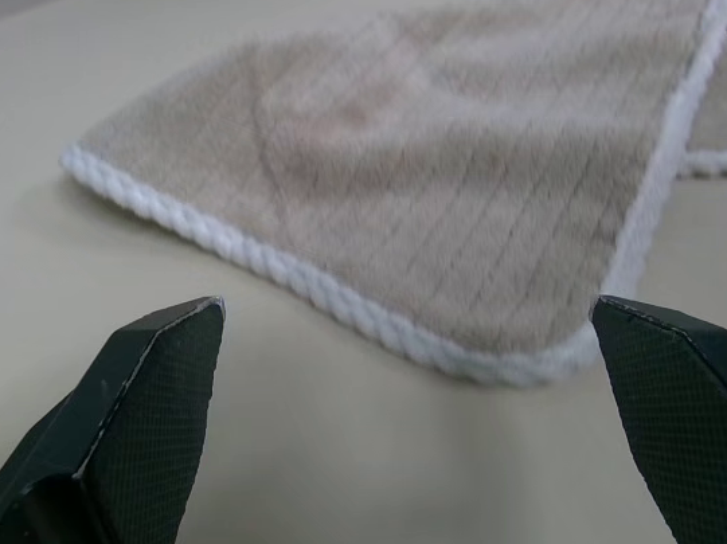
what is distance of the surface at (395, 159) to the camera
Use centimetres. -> 19.8
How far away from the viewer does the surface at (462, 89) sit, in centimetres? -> 22.7
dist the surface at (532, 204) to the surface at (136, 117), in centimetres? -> 15.0
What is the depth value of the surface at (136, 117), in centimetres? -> 20.3
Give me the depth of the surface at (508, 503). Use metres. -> 0.117
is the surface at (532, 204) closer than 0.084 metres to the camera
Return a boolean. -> false
